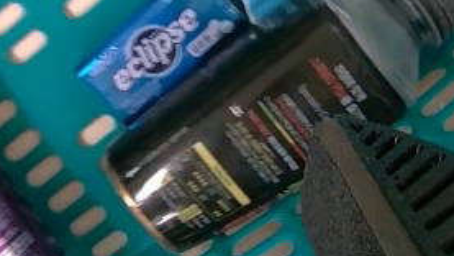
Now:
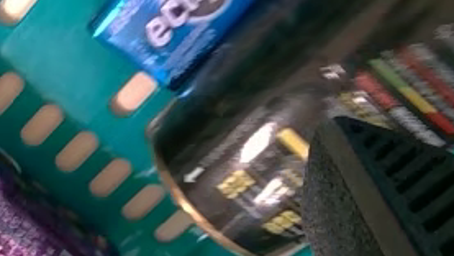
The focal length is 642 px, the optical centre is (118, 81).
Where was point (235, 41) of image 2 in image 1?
[174, 91]
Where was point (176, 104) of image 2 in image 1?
[127, 131]
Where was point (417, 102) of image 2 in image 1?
[283, 134]
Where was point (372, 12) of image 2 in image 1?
[261, 74]
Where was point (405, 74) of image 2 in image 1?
[277, 114]
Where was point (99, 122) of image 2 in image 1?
[65, 149]
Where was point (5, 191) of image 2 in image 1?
out of view
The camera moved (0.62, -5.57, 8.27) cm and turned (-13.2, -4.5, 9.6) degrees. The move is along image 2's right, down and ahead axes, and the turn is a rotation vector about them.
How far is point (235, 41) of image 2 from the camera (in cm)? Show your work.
Match in image 1: (174, 91)
Lens distortion: small
Corrected for the turn = (174, 91) rotated by (13.2, 4.5, -9.6) degrees = (216, -73)
Parallax in y = -73 - 41 = -114 px
Pixels from centre = -73 - 81 = -154 px
Depth = (focal length * move down - pixels from centre * move ahead) / parallax = (642 * (-5.57) - (-154) * 8.27) / (-114) = (-3575.94 - (-1273.58)) / (-114) = -2302.36 / (-114) = 20.2 cm
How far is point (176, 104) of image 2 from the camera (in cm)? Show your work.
Match in image 1: (127, 131)
Lens distortion: small
Corrected for the turn = (127, 131) rotated by (13.2, 4.5, -9.6) degrees = (174, -24)
Parallax in y = -24 - 104 = -128 px
Pixels from centre = -24 - 81 = -105 px
Depth = (focal length * move down - pixels from centre * move ahead) / parallax = (642 * (-5.57) - (-105) * 8.27) / (-128) = (-3575.94 - (-868.35)) / (-128) = -2707.59 / (-128) = 21.2 cm
